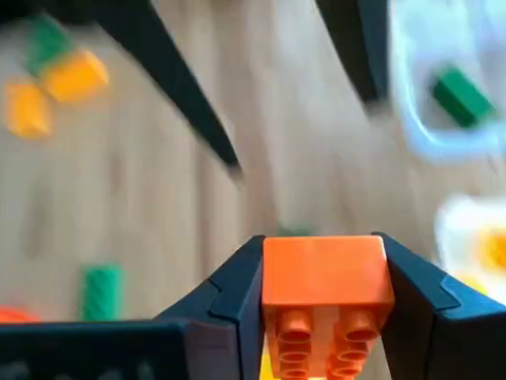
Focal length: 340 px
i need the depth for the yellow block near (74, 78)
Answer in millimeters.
Approximately 408 mm.

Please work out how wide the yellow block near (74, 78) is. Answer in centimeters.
Approximately 7 cm.

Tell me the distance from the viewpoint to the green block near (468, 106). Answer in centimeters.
Approximately 31 cm.

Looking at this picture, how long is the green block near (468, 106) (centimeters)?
Approximately 6 cm.

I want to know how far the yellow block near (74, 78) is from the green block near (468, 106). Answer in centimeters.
Approximately 43 cm.

